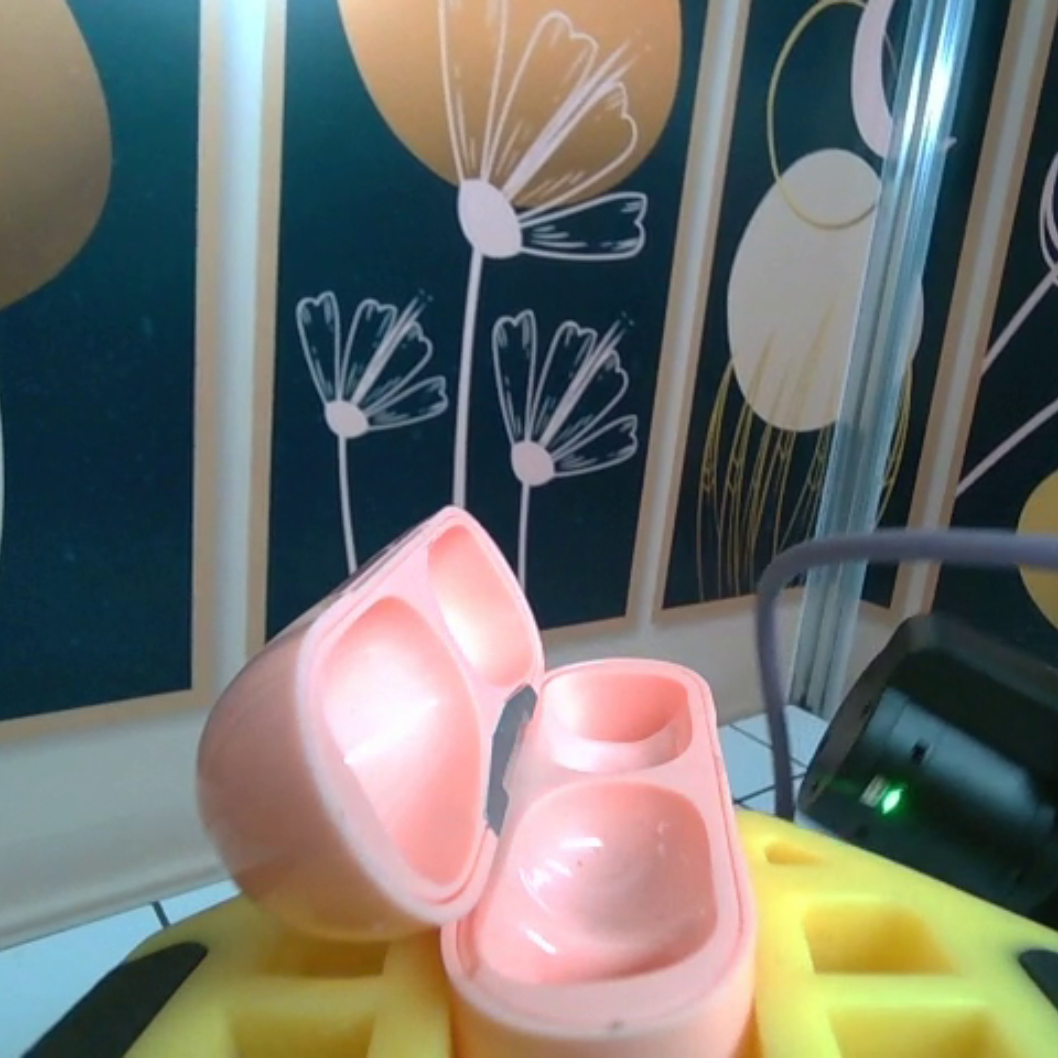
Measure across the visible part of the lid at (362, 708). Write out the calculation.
Actual size ≈ 2.4 cm
Endpoints: (294, 623), (488, 863)
Size in pixels = sqrt((488 - 294)^2 + (863 - 623)^2) = 309 px
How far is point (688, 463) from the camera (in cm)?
74.8
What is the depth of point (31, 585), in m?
0.452
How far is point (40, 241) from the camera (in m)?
0.417
